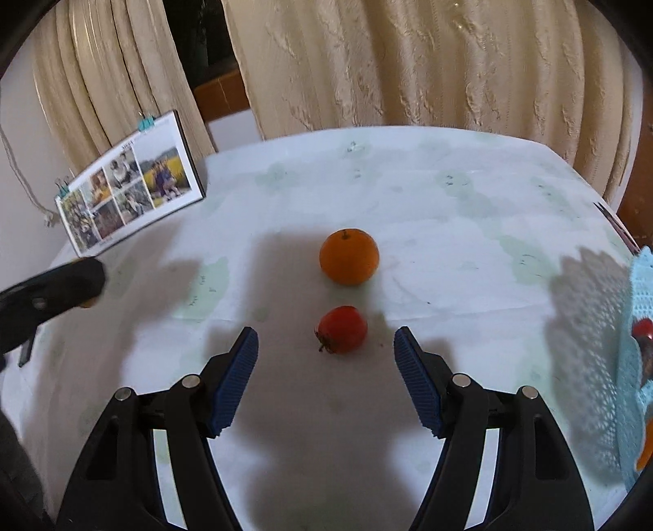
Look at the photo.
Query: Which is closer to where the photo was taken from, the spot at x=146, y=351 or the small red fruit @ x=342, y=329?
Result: That would be the small red fruit @ x=342, y=329.
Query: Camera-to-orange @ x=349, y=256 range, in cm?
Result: The depth is 15.4 cm.
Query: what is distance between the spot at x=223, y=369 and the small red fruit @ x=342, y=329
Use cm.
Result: 6.6 cm or so.
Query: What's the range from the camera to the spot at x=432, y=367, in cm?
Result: Approximately 8.1 cm.
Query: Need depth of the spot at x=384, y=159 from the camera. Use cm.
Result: It's 28.6 cm away.
